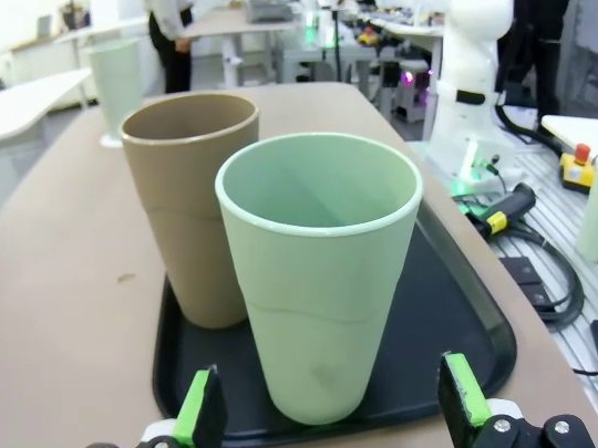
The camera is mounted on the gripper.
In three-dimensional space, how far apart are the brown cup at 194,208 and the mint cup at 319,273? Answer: The actual distance between the brown cup at 194,208 and the mint cup at 319,273 is close to 0.107 m.
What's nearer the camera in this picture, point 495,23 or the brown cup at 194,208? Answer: Of point 495,23 and the brown cup at 194,208, the shallower in depth is the brown cup at 194,208.
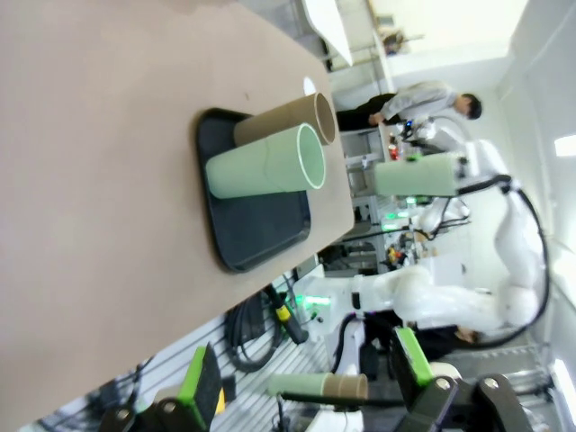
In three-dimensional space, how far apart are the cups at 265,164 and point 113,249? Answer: The actual distance between the cups at 265,164 and point 113,249 is close to 0.209 m.
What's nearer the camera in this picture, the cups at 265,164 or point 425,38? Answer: Of the cups at 265,164 and point 425,38, the shallower in depth is the cups at 265,164.
